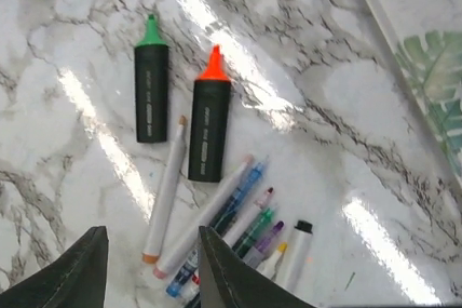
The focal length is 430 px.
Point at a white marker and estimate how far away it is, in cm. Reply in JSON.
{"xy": [162, 206], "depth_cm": 31.5}
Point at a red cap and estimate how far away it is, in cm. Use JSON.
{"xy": [215, 68], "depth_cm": 30.4}
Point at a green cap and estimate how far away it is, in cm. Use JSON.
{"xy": [152, 38], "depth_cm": 31.9}
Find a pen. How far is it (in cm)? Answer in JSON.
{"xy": [248, 214], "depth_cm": 29.9}
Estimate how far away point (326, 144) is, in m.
0.291
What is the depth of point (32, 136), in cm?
36.2
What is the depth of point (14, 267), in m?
0.360
